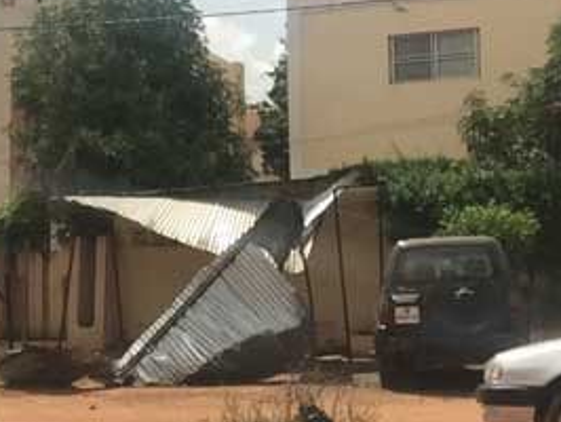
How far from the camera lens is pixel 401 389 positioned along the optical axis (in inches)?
601

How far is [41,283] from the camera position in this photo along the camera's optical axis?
72.6 feet

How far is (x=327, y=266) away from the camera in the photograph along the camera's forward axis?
71.0 feet

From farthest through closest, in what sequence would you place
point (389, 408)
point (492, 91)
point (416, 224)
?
point (492, 91)
point (416, 224)
point (389, 408)

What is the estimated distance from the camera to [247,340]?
1576 cm

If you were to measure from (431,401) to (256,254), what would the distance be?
12.0ft

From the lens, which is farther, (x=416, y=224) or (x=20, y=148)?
(x=20, y=148)

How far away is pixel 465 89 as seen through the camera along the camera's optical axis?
26.8 m

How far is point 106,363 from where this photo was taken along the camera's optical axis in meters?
16.8

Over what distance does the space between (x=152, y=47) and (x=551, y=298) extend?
13105 millimetres

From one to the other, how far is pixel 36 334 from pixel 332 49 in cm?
968

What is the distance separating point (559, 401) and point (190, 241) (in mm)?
8520

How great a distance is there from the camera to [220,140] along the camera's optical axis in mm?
29845

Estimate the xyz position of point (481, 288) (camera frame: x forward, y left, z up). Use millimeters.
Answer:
(14826, -2355, -908)

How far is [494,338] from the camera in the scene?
581 inches

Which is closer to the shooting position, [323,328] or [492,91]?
[323,328]

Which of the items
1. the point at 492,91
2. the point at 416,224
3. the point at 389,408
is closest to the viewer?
the point at 389,408

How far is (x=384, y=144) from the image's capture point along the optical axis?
27.1 meters

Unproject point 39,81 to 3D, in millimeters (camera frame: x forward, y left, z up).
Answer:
(29066, 5624, 3019)

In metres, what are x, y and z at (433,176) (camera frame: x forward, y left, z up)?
(20.21, -2.43, 0.55)

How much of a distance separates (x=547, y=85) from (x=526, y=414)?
41.0 ft

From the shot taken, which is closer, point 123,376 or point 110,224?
point 123,376

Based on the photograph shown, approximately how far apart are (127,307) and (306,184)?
4.83m
